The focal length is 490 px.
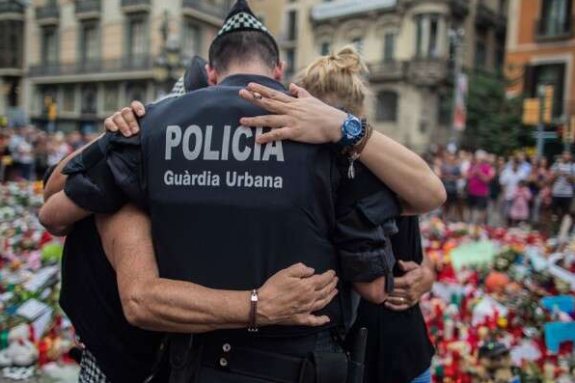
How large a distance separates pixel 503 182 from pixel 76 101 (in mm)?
31477

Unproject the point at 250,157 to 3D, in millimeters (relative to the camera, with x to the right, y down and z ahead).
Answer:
(-110, -99, 1450)

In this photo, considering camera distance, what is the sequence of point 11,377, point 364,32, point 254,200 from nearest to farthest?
point 254,200, point 11,377, point 364,32

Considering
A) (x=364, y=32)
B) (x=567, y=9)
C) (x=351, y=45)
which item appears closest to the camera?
(x=351, y=45)

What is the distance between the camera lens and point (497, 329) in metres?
4.55

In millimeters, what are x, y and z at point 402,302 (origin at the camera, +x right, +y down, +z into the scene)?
(459, 444, 1995)

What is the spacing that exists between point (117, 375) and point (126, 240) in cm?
48

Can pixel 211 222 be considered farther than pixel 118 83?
No

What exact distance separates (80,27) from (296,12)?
1567cm

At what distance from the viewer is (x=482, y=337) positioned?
4246 mm

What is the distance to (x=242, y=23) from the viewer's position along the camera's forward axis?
5.65 ft

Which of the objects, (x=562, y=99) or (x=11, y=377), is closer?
(x=11, y=377)

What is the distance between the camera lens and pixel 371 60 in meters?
33.8

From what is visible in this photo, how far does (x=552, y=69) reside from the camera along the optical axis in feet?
83.7

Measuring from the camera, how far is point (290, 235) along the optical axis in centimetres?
146

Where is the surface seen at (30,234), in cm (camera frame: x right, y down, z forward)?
(-381, 64, 711)

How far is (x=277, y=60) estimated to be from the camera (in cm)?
179

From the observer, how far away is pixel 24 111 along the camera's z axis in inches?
1414

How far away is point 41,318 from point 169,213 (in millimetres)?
3578

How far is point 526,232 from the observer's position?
977cm

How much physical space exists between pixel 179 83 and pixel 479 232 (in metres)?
7.91

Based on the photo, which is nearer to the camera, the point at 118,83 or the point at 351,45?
the point at 351,45

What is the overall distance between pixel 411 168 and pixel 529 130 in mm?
27718
